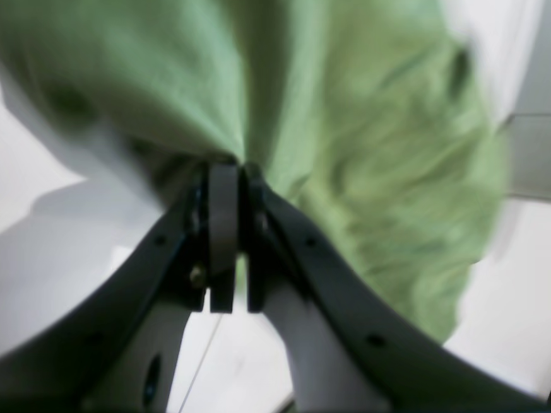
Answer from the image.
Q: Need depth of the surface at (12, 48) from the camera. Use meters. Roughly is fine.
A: About 0.12m.
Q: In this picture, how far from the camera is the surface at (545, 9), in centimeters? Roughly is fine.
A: Depth: 49cm.
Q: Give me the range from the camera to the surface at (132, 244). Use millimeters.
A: About 178mm from the camera.
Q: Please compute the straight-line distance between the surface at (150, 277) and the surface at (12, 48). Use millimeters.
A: Estimated: 123mm.
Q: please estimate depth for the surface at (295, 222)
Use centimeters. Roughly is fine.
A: Approximately 9cm.
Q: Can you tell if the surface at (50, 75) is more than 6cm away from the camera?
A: Yes.
